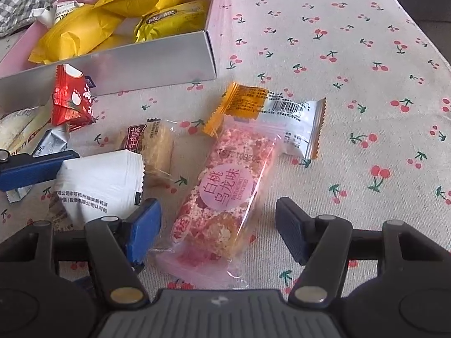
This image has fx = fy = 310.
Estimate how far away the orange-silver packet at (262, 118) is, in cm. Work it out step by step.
Actual size ≈ 7.1 cm
Edge pixels: (215, 110), (320, 129)
Size in the image = sqrt((320 - 215)^2 + (129 - 110)^2) = 107 px
Distance from the camera = focal length * actual size / size in the image = 310 * 7.1 / 107 = 20.6 cm
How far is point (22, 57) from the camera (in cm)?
32.6
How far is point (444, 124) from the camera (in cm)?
17.5
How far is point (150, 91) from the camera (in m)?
0.259
